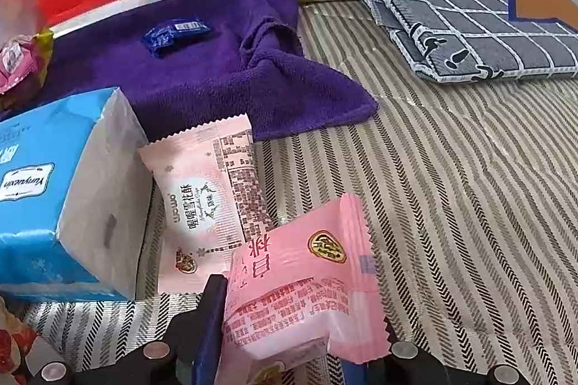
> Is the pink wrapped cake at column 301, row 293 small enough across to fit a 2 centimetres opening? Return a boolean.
false
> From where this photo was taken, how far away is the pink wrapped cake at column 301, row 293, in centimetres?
8 centimetres
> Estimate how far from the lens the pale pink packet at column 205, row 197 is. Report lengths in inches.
6 inches
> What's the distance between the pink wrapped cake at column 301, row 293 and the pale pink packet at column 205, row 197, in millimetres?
75 millimetres
